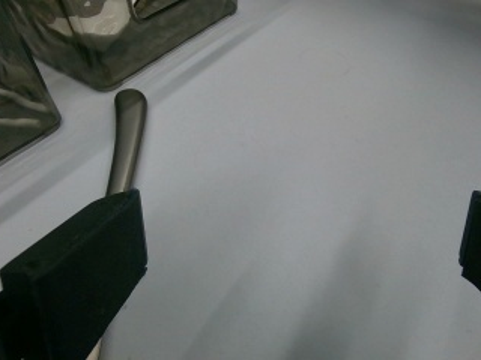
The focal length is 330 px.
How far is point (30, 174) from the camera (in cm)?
16.2
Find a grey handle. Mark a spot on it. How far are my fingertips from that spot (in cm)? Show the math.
Where the fingertips would meet: pixel (301, 201), depth ≈ 11.4 cm
Grey handle: pixel (127, 140), depth ≈ 17.6 cm
Forward = object depth - fingertip depth = 17.6 - 11.4 = 6.2 cm
Right of the fingertips ≈ -8.9 cm
Down from the fingertips ≈ -2.9 cm
Straight-line distance = √(forward² + right² + down²) = √(6.2² + (-8.9)² + (-2.9)²) = 11.2 cm
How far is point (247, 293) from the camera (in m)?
0.138
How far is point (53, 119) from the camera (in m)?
0.177
